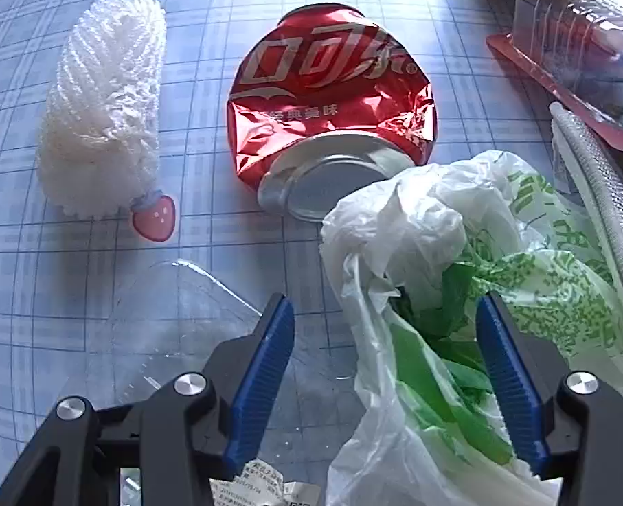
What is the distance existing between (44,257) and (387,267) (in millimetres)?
188

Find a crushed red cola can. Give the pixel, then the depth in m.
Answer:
(325, 101), 0.197 m

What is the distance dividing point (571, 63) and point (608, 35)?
3.0cm

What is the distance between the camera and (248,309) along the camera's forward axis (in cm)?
19.4

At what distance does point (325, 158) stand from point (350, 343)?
83 mm

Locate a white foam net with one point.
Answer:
[106,117]

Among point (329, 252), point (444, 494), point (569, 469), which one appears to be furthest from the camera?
point (329, 252)

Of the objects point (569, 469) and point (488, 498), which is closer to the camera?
point (569, 469)

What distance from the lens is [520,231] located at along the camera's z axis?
0.464ft

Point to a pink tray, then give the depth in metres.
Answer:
[613,61], 0.161 metres

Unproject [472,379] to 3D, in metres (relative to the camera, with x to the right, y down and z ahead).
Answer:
(0.049, 0.041, 0.122)

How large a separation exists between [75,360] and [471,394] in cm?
18.0

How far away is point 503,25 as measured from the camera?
0.830 ft

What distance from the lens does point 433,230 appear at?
0.12 m

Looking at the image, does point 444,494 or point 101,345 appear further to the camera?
point 101,345

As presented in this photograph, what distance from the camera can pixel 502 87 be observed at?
23.4 centimetres

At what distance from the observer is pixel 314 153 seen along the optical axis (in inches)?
6.29

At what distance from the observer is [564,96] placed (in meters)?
0.19

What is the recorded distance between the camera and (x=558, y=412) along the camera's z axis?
0.226 feet

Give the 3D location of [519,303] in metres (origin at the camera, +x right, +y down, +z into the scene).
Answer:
(0.068, 0.018, 0.128)
